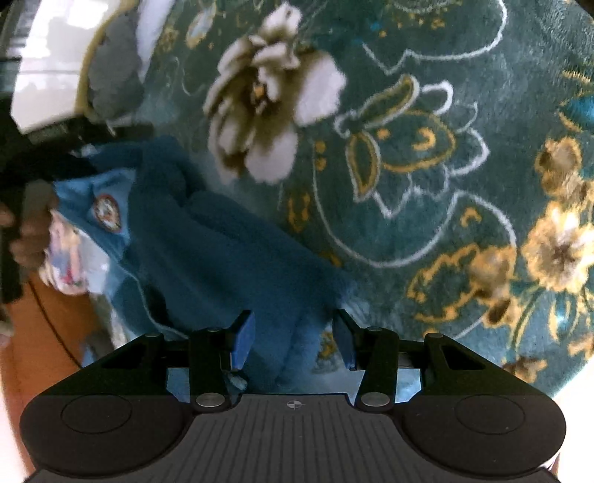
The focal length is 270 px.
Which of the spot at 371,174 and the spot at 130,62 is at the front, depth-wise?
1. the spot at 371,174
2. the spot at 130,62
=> 1. the spot at 371,174
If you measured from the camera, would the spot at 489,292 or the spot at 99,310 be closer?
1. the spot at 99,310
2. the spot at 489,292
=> 2. the spot at 489,292
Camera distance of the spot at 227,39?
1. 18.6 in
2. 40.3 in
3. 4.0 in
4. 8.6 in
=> 4. 8.6 in
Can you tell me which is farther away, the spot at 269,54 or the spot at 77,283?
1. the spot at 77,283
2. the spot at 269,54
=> 1. the spot at 77,283
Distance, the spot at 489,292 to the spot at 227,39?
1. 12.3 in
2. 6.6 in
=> 1. 12.3 in
